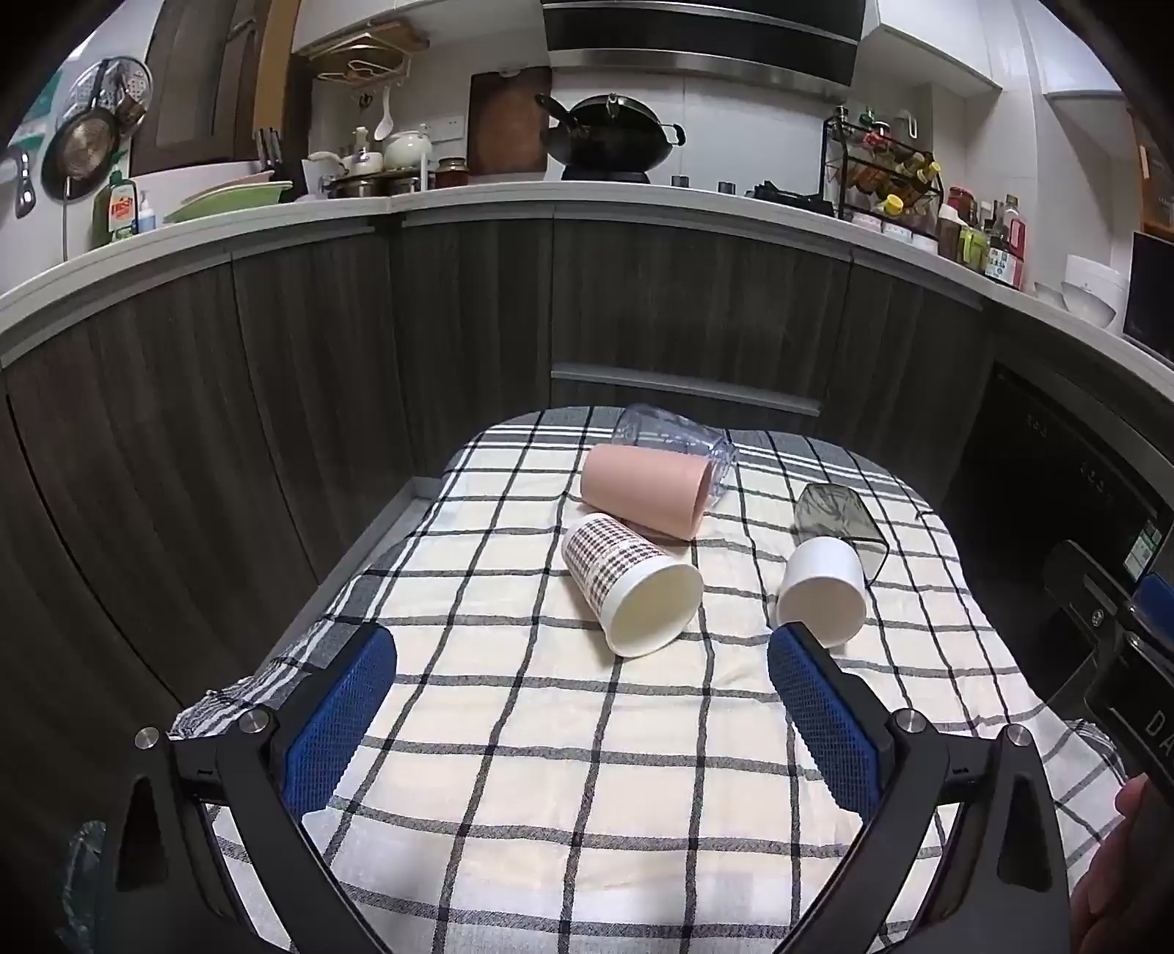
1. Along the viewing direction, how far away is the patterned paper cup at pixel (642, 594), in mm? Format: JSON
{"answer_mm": 265}
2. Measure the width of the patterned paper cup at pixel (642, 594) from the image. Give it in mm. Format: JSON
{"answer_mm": 60}
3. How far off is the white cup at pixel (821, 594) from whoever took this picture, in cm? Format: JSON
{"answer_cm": 27}
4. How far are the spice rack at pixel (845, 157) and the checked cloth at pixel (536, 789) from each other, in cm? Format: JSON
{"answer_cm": 139}
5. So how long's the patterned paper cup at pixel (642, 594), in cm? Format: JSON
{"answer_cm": 10}
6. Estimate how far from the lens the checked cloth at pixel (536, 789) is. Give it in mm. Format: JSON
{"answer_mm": 205}
